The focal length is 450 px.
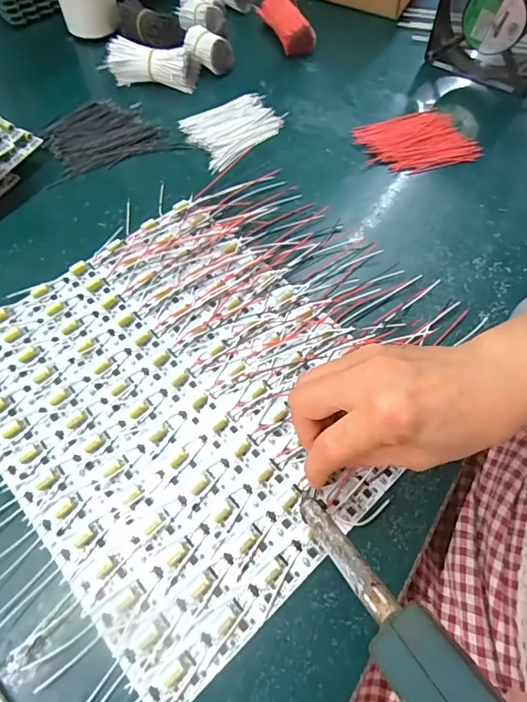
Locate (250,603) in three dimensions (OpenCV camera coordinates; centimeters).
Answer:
(-0.8, 14.4, 25.8)

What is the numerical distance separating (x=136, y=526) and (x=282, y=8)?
55.2 cm

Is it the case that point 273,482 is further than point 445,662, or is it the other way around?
point 273,482

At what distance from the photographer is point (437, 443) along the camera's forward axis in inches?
8.79

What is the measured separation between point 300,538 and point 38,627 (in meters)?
0.154

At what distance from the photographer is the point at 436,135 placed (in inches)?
17.28

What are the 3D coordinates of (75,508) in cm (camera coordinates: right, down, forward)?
(-11.6, 9.7, 28.1)

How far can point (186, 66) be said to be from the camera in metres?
0.461

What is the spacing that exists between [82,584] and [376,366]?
20.9cm

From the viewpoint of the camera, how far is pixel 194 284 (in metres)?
0.357

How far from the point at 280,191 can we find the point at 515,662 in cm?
38.9

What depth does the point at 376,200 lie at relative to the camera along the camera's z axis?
0.407 meters

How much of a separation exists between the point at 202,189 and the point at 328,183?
4.66 inches

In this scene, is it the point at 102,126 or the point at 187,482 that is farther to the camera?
the point at 102,126

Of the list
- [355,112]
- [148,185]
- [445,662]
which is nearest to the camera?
[445,662]

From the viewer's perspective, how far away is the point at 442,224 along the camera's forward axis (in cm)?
39.2

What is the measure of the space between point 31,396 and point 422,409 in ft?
0.846

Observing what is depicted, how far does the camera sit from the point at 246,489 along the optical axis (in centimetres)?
28.7

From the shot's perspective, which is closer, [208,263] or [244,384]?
[244,384]

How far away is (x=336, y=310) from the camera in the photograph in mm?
350

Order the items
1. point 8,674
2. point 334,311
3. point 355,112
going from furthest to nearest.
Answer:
1. point 355,112
2. point 334,311
3. point 8,674

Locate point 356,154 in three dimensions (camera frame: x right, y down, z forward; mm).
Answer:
(92, -194, 436)

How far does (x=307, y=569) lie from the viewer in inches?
10.48
